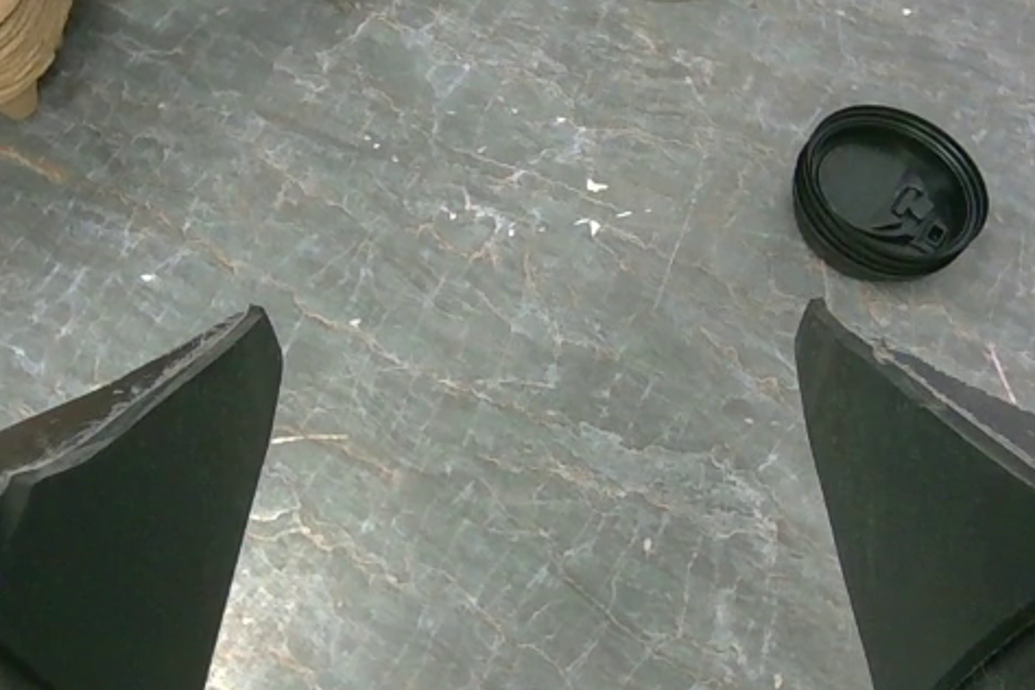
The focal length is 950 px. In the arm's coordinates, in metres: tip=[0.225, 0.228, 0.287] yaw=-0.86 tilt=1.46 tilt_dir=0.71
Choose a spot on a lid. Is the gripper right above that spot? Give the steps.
Lid: pixel (887, 177)
Where the gripper would land: (518, 631)
Error right in the image ~ 0.182 m
Error up in the image ~ 0.210 m
Image right, in the arm's axes = (cos(yaw), sin(yaw)) = (cos(-0.86), sin(-0.86)) = (0.652, -0.758)
Image up, in the arm's axes = (-sin(yaw), cos(yaw)) = (0.758, 0.652)
Move = error right * image right + error up * image up = 0.182 * (0.652, -0.758) + 0.210 * (0.758, 0.652) = (0.278, -0.001) m
New position = tip + move = (0.225, 0.228) + (0.278, -0.001) = (0.503, 0.227) m
Length of the move = sqrt(0.278**2 + (-0.001)**2) = 0.278 m
Lined up (within 0.02 m)? 0.278 >= 0.02, so no
